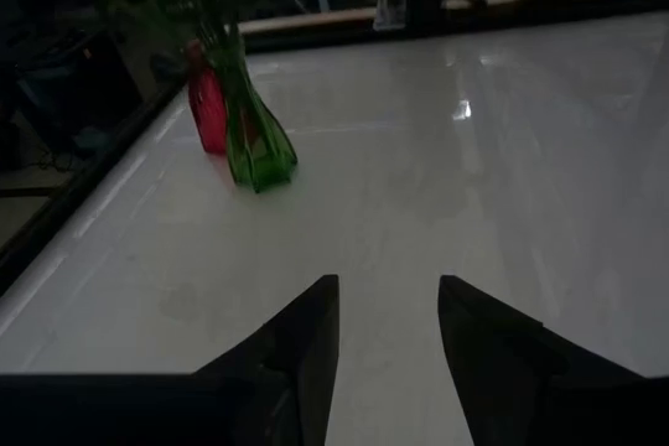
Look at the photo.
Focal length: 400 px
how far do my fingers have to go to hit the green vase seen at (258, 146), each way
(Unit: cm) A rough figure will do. 10 cm left; 0 cm up; 26 cm forward
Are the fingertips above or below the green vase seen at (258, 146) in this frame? below
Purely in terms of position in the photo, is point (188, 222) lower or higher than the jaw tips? higher
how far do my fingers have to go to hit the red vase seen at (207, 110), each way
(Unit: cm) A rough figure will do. 16 cm left; 3 cm up; 31 cm forward
